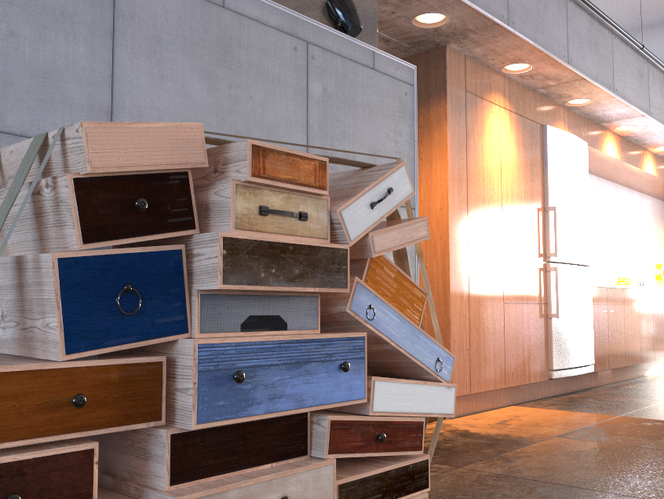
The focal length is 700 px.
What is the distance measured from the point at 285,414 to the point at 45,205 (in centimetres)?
86

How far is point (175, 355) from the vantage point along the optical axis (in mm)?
1823

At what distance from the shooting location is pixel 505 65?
5548mm

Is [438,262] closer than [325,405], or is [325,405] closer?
[325,405]

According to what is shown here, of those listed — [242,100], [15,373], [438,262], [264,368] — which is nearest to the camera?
[15,373]

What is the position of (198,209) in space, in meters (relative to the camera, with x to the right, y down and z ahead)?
(-0.38, -0.11, 1.97)

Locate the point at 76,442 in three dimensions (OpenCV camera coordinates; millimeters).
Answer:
(-600, 452, 1631)

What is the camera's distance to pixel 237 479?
1.86 m

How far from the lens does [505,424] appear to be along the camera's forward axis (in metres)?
4.68

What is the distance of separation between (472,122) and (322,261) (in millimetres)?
3585

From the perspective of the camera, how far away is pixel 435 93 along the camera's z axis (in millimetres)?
5161

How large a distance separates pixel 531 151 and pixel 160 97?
421 centimetres

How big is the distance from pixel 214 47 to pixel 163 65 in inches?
11.0

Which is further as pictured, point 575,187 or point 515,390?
point 575,187

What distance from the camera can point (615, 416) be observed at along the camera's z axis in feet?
16.4

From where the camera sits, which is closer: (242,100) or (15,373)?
(15,373)

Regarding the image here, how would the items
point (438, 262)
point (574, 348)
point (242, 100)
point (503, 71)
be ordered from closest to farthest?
point (242, 100) → point (438, 262) → point (503, 71) → point (574, 348)

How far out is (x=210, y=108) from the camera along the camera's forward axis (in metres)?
2.81

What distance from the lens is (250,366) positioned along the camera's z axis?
1910 millimetres

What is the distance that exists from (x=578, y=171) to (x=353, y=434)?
521cm

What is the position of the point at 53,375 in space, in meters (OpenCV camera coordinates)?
(-0.62, 0.28, 1.56)

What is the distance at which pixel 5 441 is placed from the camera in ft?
4.83

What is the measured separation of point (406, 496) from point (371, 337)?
1.86 feet
